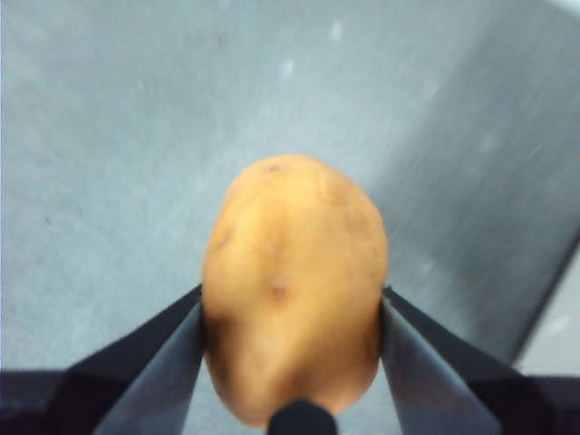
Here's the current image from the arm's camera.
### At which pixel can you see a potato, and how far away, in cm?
(292, 282), 9.9 centimeters

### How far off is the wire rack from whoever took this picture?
Wire rack not visible

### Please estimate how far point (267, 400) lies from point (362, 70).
38.7 centimeters

